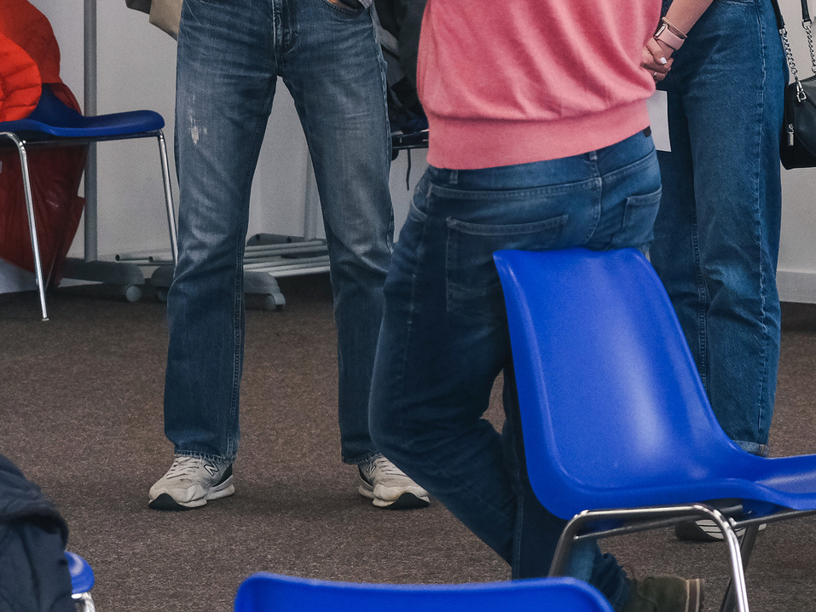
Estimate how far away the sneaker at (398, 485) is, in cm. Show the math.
Edge pixels: (365, 459), (422, 507)
Actual size across the line of sight ≈ 14.4 cm
Apparent size = √((422 − 365)² + (507 − 459)²) = 75 px
Focal length ≈ 6330 px
Depth = focal length × actual size ÷ apparent size = 6330 × 14.4 ÷ 75 = 1215.4 cm
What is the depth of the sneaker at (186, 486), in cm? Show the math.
Edge pixels: (149, 489), (235, 489)
Actual size across the line of sight ≈ 16.3 cm
Apparent size = 235 − 149 = 86 px
Depth = focal length × actual size ÷ apparent size = 6330 × 16.3 ÷ 86 = 1199.8 cm
